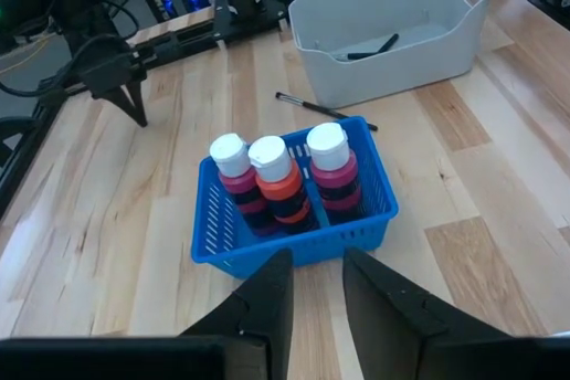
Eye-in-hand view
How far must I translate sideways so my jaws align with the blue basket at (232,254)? 2.0in left.
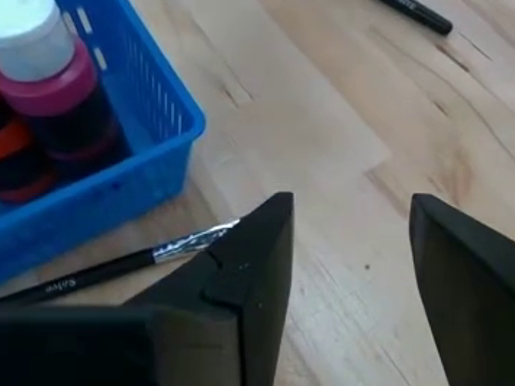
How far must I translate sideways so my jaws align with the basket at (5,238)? 4.6in left.
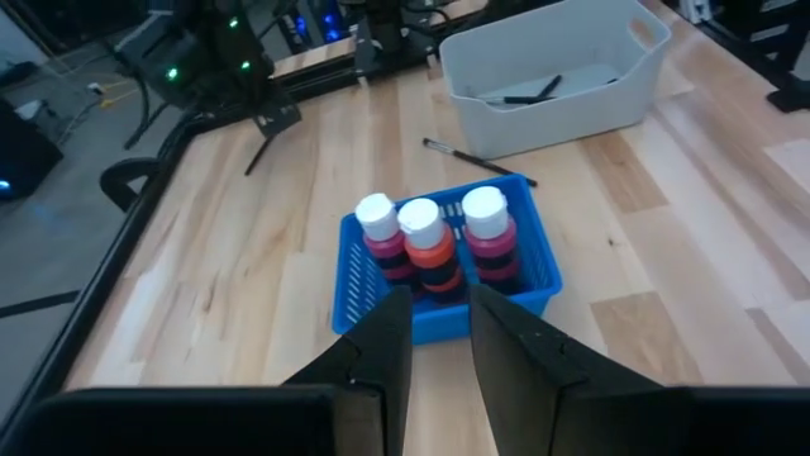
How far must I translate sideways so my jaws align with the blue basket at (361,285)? 1.9in left.
